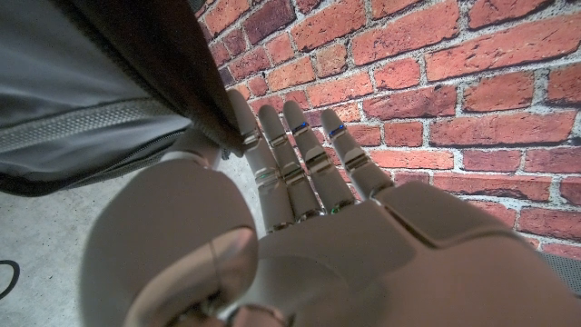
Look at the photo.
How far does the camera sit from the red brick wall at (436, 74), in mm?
402 mm
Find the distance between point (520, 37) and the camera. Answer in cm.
31.3 cm
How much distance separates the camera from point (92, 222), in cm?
71.7 cm
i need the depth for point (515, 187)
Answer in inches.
17.0 in
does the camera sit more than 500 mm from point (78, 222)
yes
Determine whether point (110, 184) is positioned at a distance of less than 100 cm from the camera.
yes
